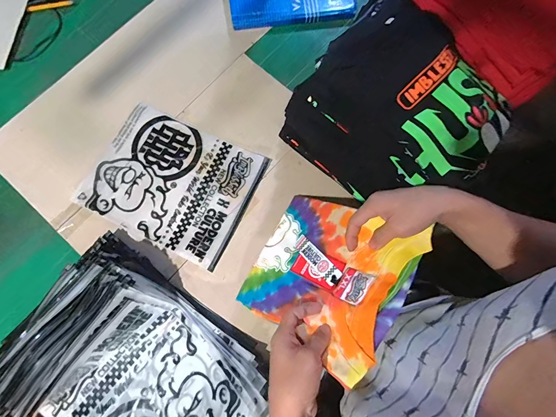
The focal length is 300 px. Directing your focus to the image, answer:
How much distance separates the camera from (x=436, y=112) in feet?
1.373

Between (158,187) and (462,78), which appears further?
(158,187)

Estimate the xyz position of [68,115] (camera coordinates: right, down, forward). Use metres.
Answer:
(-0.460, -0.205, 0.670)

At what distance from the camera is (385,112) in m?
0.427

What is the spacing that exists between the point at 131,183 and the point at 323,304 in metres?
0.447

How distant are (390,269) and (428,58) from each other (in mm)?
305

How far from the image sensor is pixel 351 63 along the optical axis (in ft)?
1.398

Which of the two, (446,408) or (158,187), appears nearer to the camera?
(446,408)

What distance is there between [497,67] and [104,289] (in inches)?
27.72

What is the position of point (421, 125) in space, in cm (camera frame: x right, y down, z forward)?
(19.7, -11.4, 41.8)

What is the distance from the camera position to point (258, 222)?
1.954ft

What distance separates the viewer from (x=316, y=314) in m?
0.412

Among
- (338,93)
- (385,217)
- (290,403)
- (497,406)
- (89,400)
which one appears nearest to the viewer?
(497,406)

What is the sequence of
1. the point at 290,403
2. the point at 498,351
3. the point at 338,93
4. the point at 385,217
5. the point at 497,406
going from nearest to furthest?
1. the point at 497,406
2. the point at 498,351
3. the point at 290,403
4. the point at 385,217
5. the point at 338,93

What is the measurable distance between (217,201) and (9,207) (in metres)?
0.444

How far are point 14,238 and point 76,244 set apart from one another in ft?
0.518

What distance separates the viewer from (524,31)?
45.1cm

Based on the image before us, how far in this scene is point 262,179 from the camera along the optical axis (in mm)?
616

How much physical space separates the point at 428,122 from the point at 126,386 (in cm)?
62.6

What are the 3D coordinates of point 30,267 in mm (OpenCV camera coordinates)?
(-513, 122, 631)

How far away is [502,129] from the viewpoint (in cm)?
45.2

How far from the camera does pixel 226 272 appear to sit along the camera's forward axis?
577mm

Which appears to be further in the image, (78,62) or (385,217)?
(78,62)
